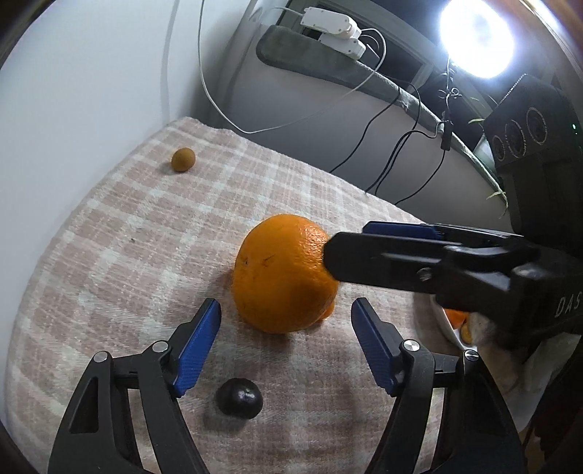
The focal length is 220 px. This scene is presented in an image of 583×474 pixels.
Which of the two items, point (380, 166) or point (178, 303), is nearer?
point (178, 303)

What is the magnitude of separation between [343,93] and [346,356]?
17.03 inches

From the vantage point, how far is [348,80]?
33.3 centimetres

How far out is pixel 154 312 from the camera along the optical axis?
117 mm

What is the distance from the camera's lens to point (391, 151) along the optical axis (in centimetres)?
43.6

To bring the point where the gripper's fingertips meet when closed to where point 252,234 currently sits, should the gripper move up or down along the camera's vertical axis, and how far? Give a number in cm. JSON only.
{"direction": "up", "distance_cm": 3.9}

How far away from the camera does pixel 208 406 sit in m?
0.095

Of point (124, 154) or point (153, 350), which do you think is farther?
point (124, 154)

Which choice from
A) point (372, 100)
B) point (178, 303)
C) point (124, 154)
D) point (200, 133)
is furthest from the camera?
point (372, 100)

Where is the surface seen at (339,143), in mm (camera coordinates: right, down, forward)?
(109, -208, 434)

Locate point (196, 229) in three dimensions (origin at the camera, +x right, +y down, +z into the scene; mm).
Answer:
(-74, -10, 172)

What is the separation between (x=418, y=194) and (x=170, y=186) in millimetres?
555

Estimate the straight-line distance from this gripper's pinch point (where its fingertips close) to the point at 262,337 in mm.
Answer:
33

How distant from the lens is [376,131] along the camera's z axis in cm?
40.4

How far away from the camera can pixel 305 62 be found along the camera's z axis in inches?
12.52

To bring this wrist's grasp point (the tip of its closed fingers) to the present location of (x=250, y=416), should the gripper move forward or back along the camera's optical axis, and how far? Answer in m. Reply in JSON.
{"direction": "back", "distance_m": 0.039}

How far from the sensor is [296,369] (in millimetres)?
131

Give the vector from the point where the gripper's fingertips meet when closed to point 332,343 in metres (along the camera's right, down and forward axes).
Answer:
(0.034, 0.041, 0.024)

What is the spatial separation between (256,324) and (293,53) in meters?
0.439

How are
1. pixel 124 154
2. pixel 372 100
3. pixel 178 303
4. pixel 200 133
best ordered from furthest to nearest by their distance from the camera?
1. pixel 372 100
2. pixel 200 133
3. pixel 124 154
4. pixel 178 303

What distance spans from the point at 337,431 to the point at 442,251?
0.134m

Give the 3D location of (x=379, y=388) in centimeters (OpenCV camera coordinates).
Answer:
(7.4, 11.7, 14.1)

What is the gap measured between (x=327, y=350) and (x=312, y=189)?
0.202 meters

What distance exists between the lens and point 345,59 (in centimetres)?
30.7

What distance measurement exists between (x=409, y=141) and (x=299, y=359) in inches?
19.14

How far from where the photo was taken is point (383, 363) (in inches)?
2.79

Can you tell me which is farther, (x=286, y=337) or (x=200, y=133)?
(x=200, y=133)
